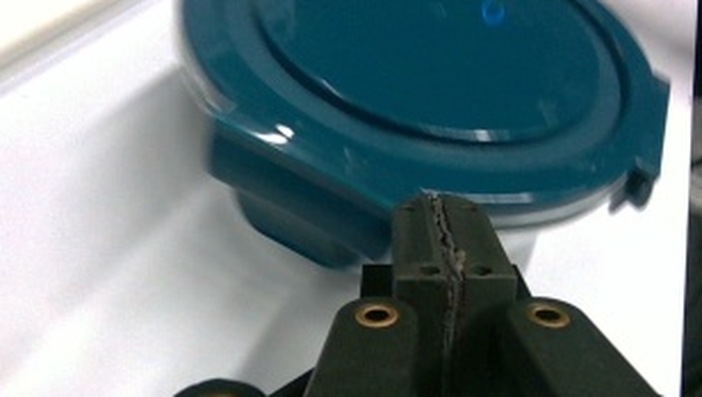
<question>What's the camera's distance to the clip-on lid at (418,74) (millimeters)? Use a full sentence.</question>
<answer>Measured from the camera, the clip-on lid at (418,74) is 142mm away.</answer>
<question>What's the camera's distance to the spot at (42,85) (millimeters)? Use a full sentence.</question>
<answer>Measured from the camera, the spot at (42,85) is 206mm away.</answer>
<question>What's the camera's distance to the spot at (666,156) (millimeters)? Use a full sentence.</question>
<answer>Measured from the camera, the spot at (666,156) is 239mm away.</answer>
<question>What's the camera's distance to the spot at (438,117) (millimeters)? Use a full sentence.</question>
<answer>Measured from the camera, the spot at (438,117) is 133mm away.</answer>
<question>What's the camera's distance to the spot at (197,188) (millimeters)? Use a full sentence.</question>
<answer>Measured from the camera, the spot at (197,188) is 186mm away.</answer>
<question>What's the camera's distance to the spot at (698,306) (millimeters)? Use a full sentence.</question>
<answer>Measured from the camera, the spot at (698,306) is 229mm away.</answer>
